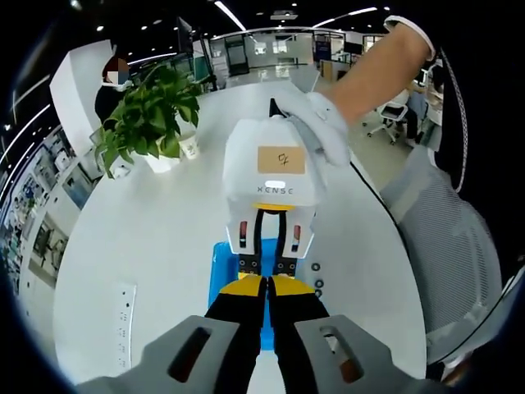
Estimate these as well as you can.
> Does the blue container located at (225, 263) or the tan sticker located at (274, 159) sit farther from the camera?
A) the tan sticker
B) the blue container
B
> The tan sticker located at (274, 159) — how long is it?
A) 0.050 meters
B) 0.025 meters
B
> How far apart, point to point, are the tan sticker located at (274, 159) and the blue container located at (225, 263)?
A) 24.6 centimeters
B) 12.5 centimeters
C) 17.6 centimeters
A
